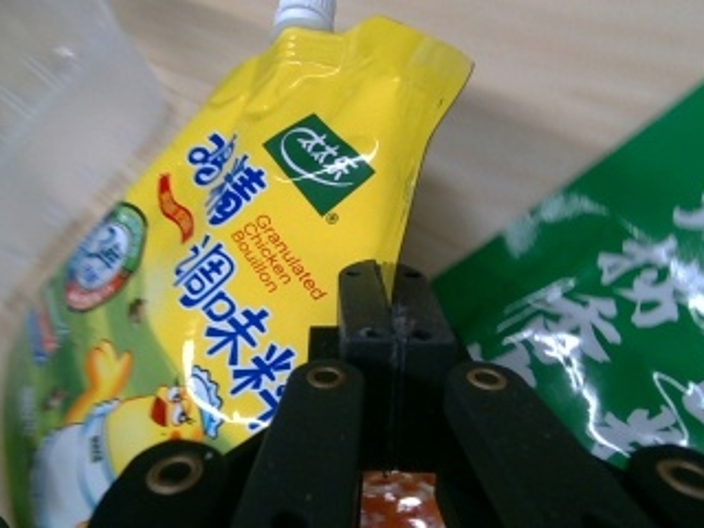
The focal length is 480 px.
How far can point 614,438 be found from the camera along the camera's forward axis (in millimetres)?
117

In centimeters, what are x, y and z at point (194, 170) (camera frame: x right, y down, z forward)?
(-5.4, -3.2, 16.1)

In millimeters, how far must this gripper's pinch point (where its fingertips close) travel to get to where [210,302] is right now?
38

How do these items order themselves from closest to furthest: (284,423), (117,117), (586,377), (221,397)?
(284,423)
(221,397)
(586,377)
(117,117)

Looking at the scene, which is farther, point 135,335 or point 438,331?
point 135,335

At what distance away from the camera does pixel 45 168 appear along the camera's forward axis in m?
0.200

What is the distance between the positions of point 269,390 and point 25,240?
179mm

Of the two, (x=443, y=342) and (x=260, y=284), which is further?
(x=260, y=284)

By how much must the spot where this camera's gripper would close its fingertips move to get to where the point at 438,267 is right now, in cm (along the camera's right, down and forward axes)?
(2.5, -0.6, 4.7)

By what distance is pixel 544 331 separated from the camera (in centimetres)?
13.2

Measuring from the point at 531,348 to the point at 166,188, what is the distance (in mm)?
128

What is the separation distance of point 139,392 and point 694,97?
17.1 centimetres

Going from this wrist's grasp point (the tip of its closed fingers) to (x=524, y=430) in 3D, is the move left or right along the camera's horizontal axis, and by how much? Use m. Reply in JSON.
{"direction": "right", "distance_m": 0.017}

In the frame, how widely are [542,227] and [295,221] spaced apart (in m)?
0.078

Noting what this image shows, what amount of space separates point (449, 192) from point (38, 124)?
166mm

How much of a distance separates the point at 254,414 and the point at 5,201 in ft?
0.558

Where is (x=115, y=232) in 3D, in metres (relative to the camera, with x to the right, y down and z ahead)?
(-0.084, -0.011, 0.166)

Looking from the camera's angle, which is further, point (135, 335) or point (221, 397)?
point (135, 335)

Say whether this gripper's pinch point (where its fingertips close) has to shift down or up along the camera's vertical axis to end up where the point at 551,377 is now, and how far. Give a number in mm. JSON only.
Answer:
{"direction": "down", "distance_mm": 23}

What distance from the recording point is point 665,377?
0.394ft

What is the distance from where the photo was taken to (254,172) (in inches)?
4.98

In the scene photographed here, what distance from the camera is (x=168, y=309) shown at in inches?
4.84

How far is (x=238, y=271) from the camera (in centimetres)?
11.4

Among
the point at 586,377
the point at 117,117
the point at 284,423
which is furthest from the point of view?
the point at 117,117

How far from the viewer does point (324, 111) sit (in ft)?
0.415

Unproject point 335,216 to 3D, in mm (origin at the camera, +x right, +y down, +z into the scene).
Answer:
(-4, -11, 111)

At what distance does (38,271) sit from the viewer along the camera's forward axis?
22.5cm
